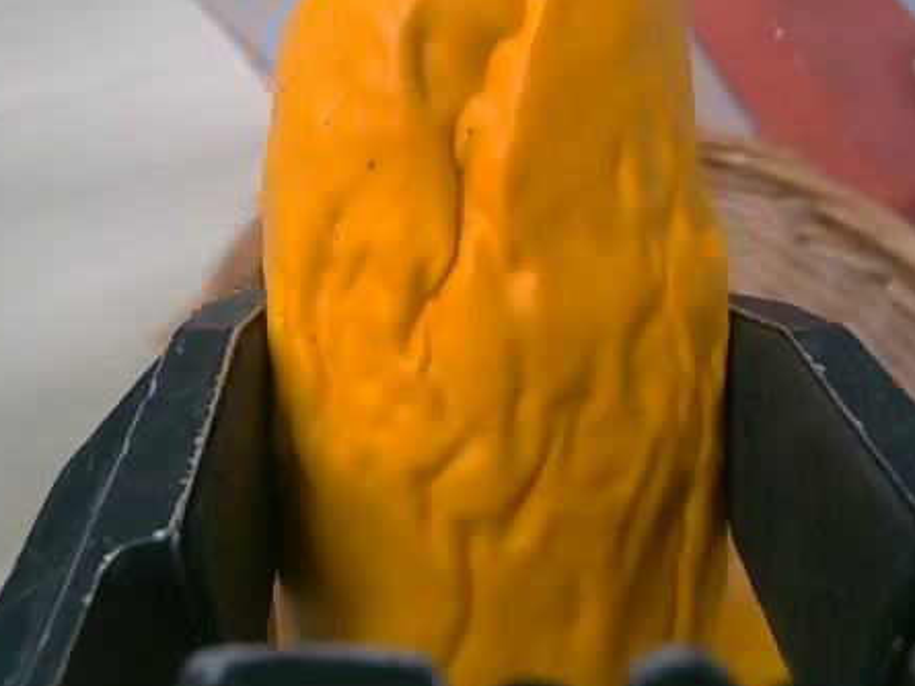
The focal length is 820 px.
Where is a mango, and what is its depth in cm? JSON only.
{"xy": [494, 268], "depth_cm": 7.1}
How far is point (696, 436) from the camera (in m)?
0.078
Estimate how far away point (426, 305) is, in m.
0.071
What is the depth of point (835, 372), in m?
0.072
